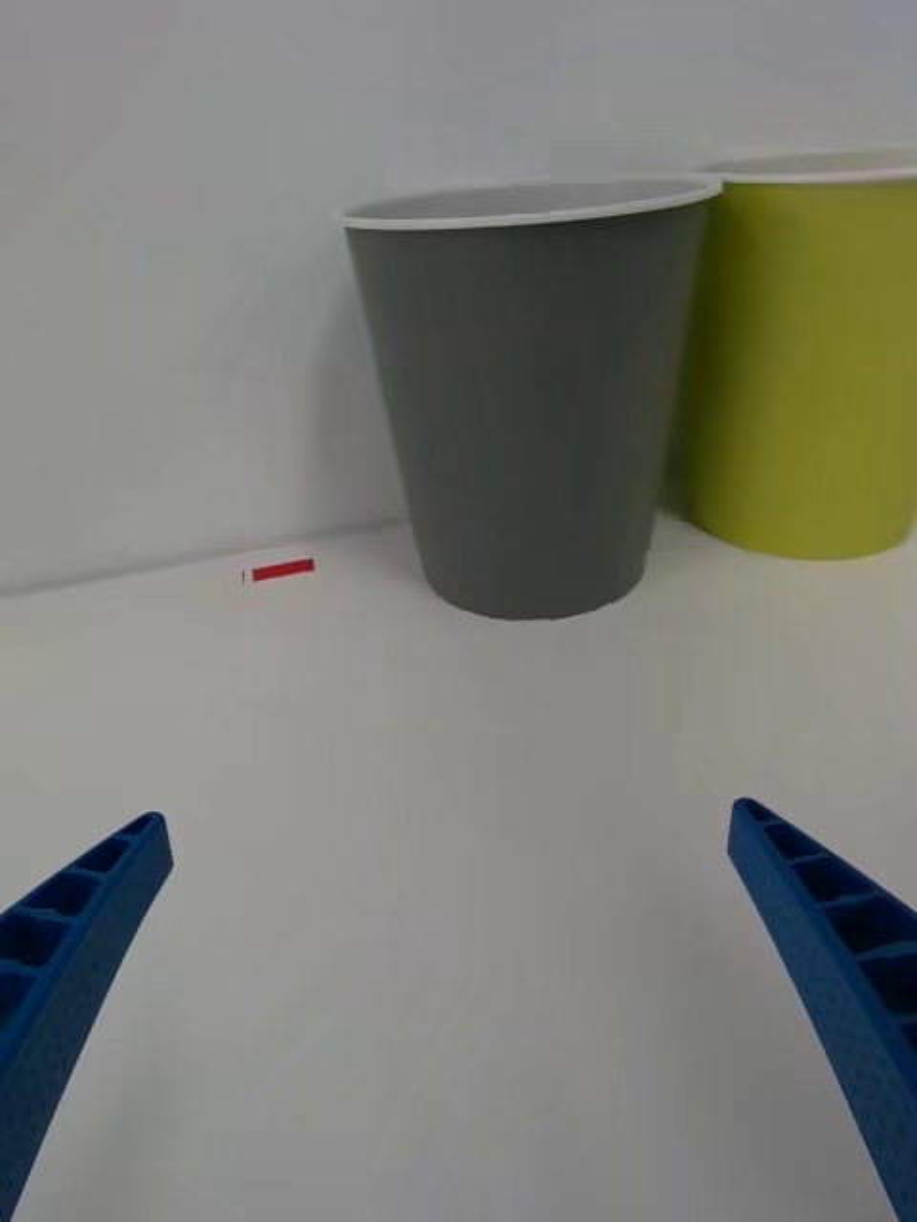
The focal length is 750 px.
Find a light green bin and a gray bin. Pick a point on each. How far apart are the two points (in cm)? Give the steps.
Light green bin: pixel (810, 361), depth ≈ 43.1 cm
Gray bin: pixel (526, 422), depth ≈ 39.1 cm
Gap in the image plane ≈ 17.5 cm
Depth gap = 43.1 − 39.1 = 4.0 cm
Straight-line distance = √(gap in the image plane² + depth gap²) = √(17.5² + 4.0²) = 18.0 cm
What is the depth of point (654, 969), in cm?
27.0
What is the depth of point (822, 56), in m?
0.498
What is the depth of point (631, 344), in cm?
37.4
